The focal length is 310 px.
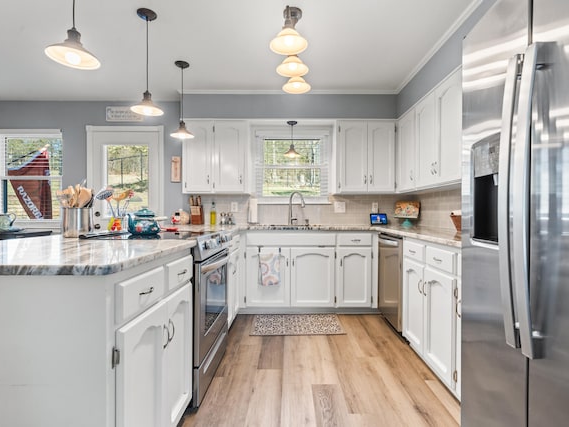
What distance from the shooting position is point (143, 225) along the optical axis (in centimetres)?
186

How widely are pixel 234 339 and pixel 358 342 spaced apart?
1049 millimetres

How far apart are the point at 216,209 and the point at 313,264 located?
56.2 inches

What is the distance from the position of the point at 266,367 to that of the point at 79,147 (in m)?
3.76

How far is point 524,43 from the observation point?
2.72 feet

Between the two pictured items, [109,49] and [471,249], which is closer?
[471,249]

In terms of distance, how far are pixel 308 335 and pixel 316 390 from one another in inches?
33.2

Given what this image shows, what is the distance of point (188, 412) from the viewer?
1695mm

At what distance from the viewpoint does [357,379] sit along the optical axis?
200cm

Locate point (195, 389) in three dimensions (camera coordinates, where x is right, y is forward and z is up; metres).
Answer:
(-0.48, 1.70, -0.95)

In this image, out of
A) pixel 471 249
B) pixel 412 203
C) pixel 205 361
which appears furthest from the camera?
pixel 412 203

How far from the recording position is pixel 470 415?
1093mm

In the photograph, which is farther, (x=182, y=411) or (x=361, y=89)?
(x=361, y=89)

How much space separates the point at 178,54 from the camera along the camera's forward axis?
9.46 feet

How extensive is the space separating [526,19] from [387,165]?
8.99ft

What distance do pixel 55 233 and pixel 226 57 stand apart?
10.5 feet

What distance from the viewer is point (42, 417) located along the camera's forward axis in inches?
36.6

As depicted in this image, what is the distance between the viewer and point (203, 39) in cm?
262

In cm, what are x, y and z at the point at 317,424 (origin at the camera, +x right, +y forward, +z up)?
(17, 159, -108)

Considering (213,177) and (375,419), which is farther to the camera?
(213,177)

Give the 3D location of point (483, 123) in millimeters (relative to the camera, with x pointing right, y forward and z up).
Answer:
(683, 1038, 309)

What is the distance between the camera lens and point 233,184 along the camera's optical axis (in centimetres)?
362

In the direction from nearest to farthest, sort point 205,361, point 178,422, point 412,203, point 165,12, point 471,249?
1. point 471,249
2. point 178,422
3. point 205,361
4. point 165,12
5. point 412,203
